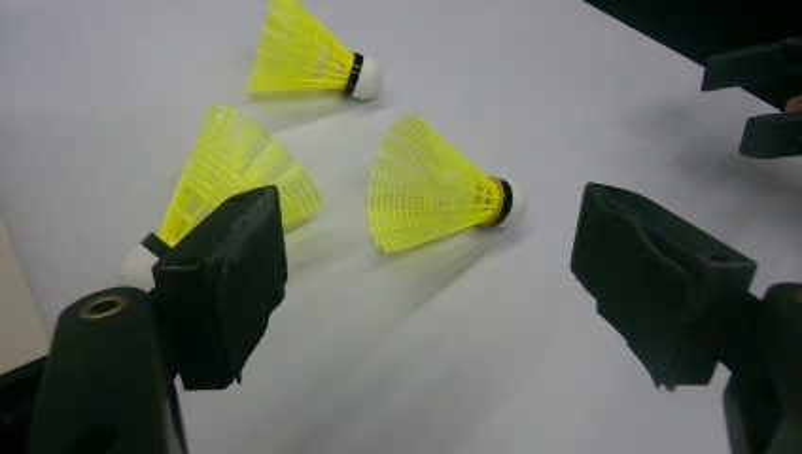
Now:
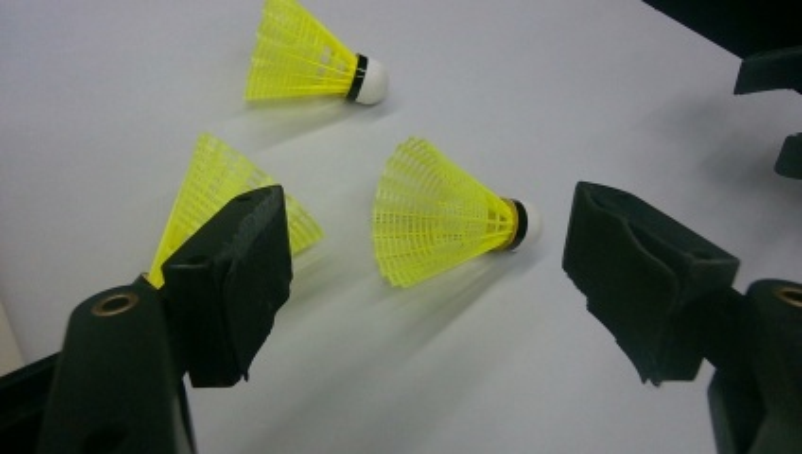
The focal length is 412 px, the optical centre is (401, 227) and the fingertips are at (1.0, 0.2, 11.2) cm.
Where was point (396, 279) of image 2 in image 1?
[389, 247]
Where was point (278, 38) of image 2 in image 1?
[282, 32]
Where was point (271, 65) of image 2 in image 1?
[275, 56]
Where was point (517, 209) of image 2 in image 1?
[503, 186]
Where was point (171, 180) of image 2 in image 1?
[177, 160]
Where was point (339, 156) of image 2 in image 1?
[336, 143]
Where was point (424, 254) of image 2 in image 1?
[416, 226]
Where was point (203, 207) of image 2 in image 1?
[212, 167]
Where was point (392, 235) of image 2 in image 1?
[386, 212]
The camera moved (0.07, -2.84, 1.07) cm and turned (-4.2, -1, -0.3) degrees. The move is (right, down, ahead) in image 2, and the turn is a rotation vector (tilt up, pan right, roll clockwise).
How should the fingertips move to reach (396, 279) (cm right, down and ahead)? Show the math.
Match in image 1: (389, 247)
Lens distortion: small
Corrected for the turn = (389, 247) rotated by (4.2, 1, 0.3) degrees = (396, 217)
Shift in y = 217 − 279 = -62 px
Pixels from centre = 217 − 227 = -10 px
Depth = (focal length × move down − pixels from centre × move ahead) ÷ shift = (412 × (-2.84) − (-10) × 1.07) ÷ (-62) = (-1170.08 − (-10.7)) ÷ (-62) = -1159.38 ÷ (-62) = 18.7 cm
Right of the camera = (x − centre x) × depth ÷ focal length = (396 − 401) × 18.7 ÷ 412 = -0.2 cm
Down from the camera = (y − centre y) × depth ÷ focal length = (279 − 227) × 18.7 ÷ 412 = 2.4 cm
From the fingertips = (right, down, depth) − fingertips = (-0.2, 2.4, 18.7) − (1.0, 0.2, 11.2) = (-1.2, 2.2, 7.5) cm
Is that point where the fingertips would close? no
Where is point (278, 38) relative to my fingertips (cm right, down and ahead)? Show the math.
Match in image 1: (282, 32)
Lens distortion: small
Corrected for the turn = (282, 32) rotated by (4.2, 1, 0.3) degrees = (286, -6)
Shift in y = -6 − 38 = -44 px
Pixels from centre = -6 − 227 = -233 px
Depth = (focal length × move down − pixels from centre × move ahead) ÷ shift = (412 × (-2.84) − (-233) × 1.07) ÷ (-44) = (-1170.08 − (-249.31)) ÷ (-44) = -920.77 ÷ (-44) = 20.9 cm
Right of the camera = (x − centre x) × depth ÷ focal length = (278 − 401) × 20.9 ÷ 412 = -6.2 cm
Down from the camera = (y − centre y) × depth ÷ focal length = (38 − 227) × 20.9 ÷ 412 = -9.6 cm
From the fingertips = (right, down, depth) − fingertips = (-6.2, -9.6, 20.9) − (1.0, 0.2, 11.2) = (-7.2, -9.8, 9.7) cm
Is that point where the fingertips would close? no
